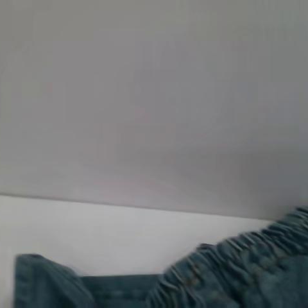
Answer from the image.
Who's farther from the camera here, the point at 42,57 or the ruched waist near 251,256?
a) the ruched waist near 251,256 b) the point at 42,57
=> b
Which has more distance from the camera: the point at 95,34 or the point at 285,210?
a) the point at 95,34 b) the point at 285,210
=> b
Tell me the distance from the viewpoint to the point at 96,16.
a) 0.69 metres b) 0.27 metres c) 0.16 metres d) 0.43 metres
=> b
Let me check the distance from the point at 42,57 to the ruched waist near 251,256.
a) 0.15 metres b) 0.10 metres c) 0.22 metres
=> c
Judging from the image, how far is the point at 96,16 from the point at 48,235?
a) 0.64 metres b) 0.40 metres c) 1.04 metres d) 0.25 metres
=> d
